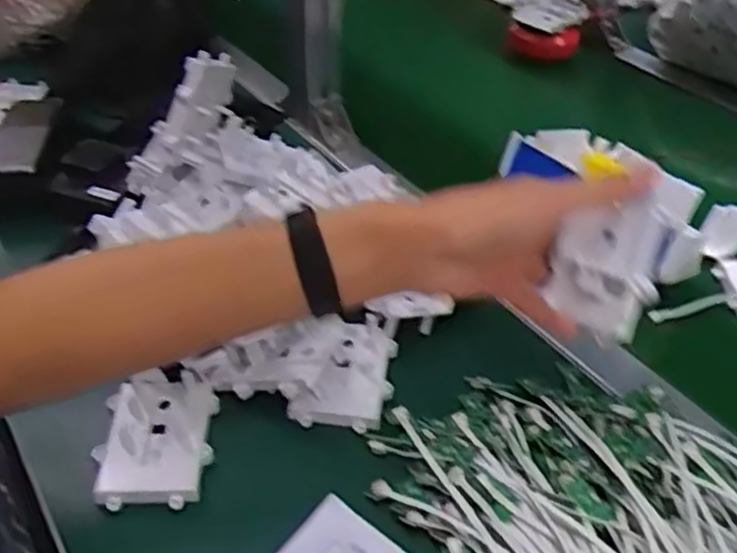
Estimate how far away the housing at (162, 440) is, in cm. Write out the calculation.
Endpoints: (154, 369), (154, 503)
Real size ≈ 8.5 cm
Size in the image = 503 - 369 = 134 px
Focal length ≈ 730 px
Distance from the camera = focal length * real size / size in the image = 730 * 8.5 / 134 = 46.3 cm
